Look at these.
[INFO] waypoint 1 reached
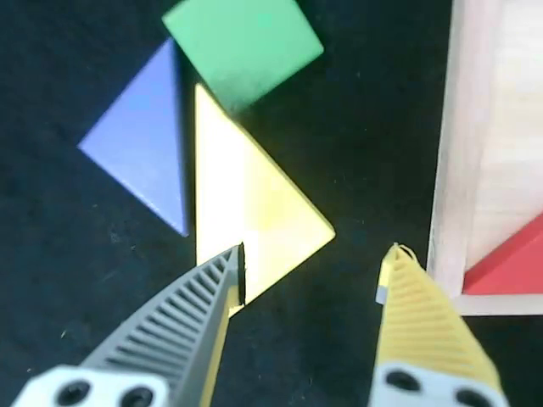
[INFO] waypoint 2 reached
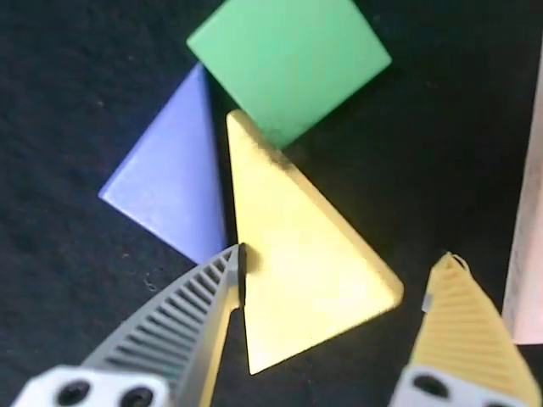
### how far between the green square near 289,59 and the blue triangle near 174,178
4.4 centimeters

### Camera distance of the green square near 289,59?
9.4 centimeters

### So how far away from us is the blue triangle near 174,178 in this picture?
10.7 centimeters

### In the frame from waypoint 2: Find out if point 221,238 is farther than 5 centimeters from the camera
Yes

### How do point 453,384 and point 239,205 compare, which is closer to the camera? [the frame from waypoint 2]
Point 453,384

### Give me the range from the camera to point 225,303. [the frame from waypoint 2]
10.6 centimeters

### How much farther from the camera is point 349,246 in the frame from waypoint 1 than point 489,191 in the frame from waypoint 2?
2.9 centimeters

